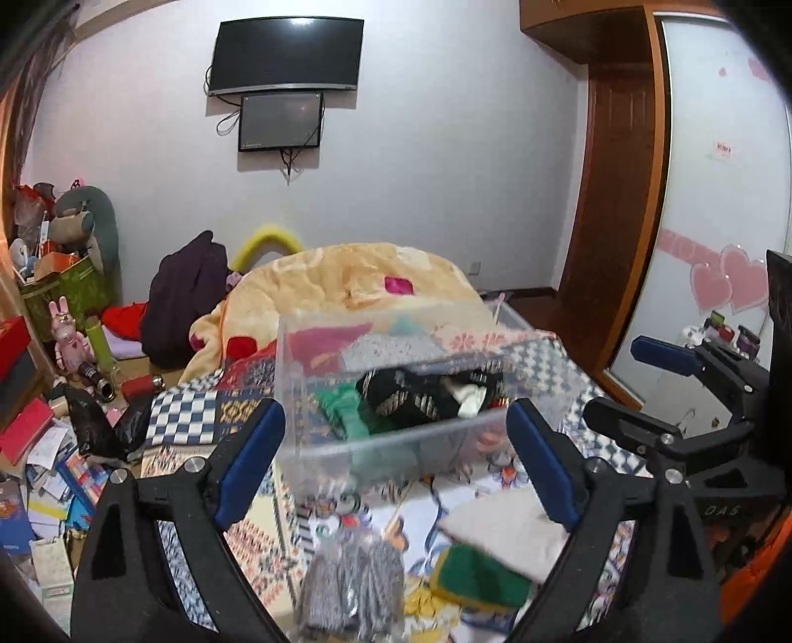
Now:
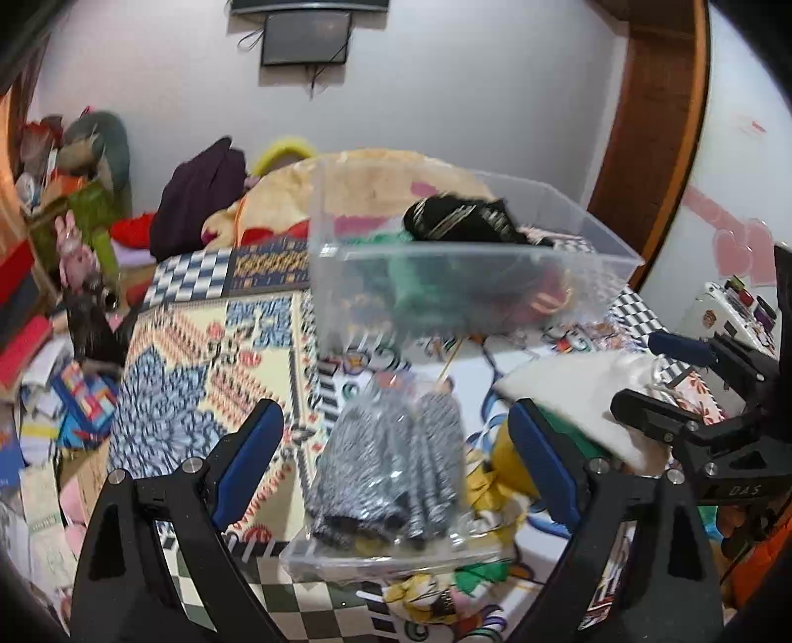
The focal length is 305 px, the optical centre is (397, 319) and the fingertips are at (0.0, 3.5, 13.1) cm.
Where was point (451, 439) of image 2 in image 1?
[390, 576]
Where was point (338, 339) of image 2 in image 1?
[311, 487]
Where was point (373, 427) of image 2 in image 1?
[335, 569]
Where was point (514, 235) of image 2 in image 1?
[443, 413]
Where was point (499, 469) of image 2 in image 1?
[434, 588]
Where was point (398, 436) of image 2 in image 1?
[352, 575]
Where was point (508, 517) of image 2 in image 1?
[440, 621]
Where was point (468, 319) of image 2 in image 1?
[420, 462]
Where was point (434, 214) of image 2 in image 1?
[377, 395]
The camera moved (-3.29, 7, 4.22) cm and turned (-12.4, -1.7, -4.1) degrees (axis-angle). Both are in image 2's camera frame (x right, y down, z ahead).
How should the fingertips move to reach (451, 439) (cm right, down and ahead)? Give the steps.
Same point in image 1: (390, 576)
Lens distortion: too large to triangulate
Depth ≈ 12.5 cm
Right of the camera ≈ 2.4 cm
Down from the camera ≈ 5.3 cm
From the fingertips = (right, down, depth) − fingertips = (2.4, 5.3, 12.5) − (0.0, 3.5, 13.1) = (2.4, 1.8, -0.6) cm
Between the fingers? maybe
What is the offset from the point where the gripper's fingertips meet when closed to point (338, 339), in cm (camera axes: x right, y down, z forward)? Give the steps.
Same point in image 1: (311, 487)
Lens distortion: too large to triangulate
Depth ≈ 18.0 cm
Right of the camera = (x − centre x) × depth ÷ focal length = (338 − 397) × 18.0 ÷ 305 = -3.5 cm
Down from the camera = (y − centre y) × depth ÷ focal length = (339 − 319) × 18.0 ÷ 305 = 1.2 cm
From the fingertips = (right, down, depth) − fingertips = (-3.5, 1.2, 18.0) − (0.0, 3.5, 13.1) = (-3.5, -2.3, 4.9) cm
Between the fingers? no
